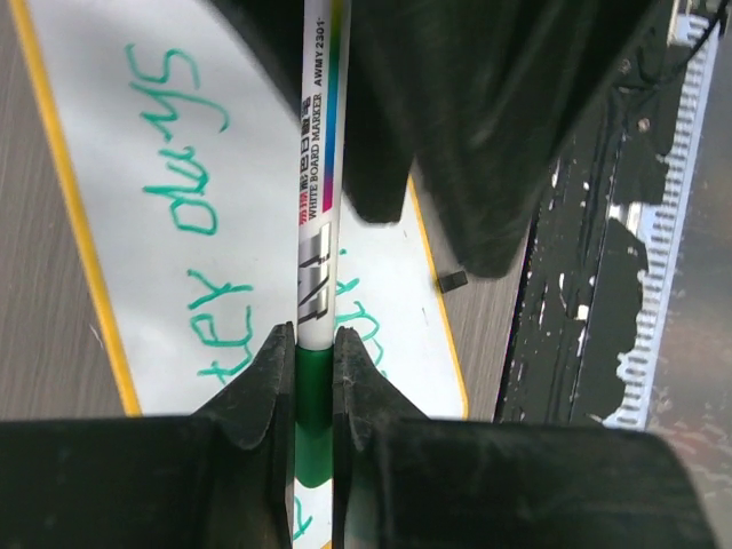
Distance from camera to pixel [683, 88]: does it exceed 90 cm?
no
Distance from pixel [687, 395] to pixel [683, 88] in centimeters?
27.5 cm
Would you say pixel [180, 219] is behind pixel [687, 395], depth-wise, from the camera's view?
no
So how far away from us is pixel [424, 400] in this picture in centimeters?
39.5 cm
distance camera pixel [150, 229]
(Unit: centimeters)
24.1 cm
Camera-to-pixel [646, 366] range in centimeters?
46.6 cm
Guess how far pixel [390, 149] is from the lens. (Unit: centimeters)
14.5 cm
